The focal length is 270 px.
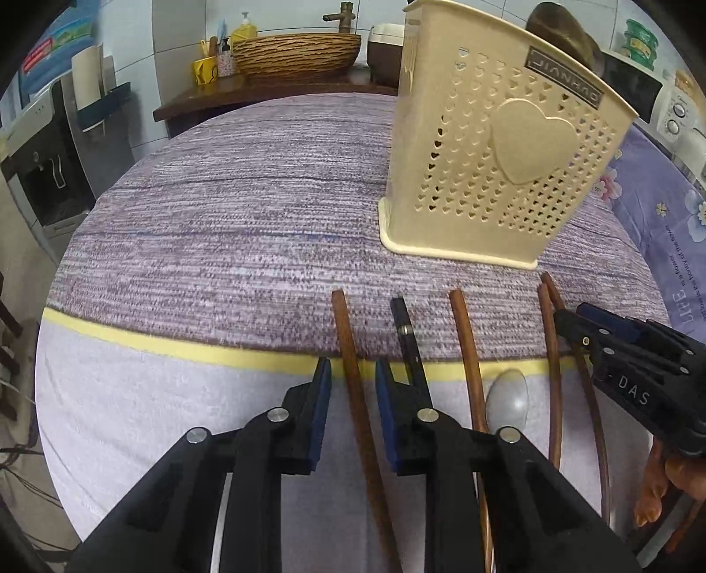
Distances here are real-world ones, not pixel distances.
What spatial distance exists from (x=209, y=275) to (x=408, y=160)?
0.447 ft

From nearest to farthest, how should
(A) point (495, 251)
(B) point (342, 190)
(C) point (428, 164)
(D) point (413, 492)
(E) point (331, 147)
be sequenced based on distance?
(D) point (413, 492)
(C) point (428, 164)
(A) point (495, 251)
(B) point (342, 190)
(E) point (331, 147)

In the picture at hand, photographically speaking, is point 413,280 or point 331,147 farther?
point 331,147

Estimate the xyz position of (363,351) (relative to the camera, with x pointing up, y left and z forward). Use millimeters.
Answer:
(-28, -5, 138)

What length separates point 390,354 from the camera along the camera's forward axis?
5.43 inches

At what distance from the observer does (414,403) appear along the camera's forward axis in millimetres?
83

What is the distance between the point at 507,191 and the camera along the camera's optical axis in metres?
0.13

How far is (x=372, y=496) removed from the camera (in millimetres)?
95

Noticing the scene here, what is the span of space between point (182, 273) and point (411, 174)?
0.508 ft

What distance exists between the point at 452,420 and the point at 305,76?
78.8 cm

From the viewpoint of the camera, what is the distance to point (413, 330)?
141mm

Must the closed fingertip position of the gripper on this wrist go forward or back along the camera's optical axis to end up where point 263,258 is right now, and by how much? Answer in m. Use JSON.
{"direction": "forward", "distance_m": 0.035}

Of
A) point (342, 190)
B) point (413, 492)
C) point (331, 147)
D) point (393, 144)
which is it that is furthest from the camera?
point (331, 147)

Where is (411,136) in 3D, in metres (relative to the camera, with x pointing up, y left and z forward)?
(0.078, -0.028, 0.113)

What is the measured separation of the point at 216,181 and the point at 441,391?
0.25 m

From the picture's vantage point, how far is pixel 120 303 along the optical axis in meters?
0.14

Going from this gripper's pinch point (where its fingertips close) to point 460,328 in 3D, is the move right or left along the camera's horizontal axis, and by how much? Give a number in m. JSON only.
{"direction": "right", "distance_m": 0.061}

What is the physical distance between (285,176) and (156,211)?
12.6 centimetres

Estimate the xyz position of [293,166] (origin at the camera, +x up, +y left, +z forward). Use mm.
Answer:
(124, 58, 234)

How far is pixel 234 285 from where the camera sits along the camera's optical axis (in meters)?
0.15

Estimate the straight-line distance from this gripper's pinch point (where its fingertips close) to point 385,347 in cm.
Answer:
2.1

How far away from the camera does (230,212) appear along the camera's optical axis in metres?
0.19

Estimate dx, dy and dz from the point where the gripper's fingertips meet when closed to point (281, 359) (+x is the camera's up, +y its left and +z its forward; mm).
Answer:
(3, 36, 1)

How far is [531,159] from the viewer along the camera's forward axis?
0.356 feet

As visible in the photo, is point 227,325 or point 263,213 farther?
point 263,213

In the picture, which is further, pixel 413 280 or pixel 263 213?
pixel 263 213

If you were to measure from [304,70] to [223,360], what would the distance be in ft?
2.40
